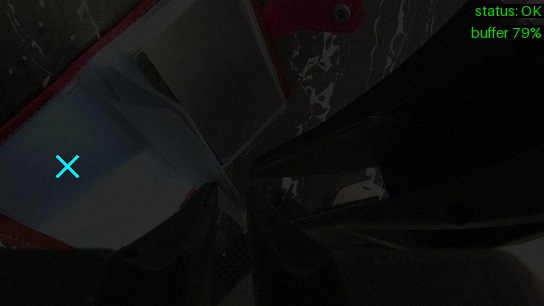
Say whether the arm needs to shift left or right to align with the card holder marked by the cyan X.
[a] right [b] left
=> [b]
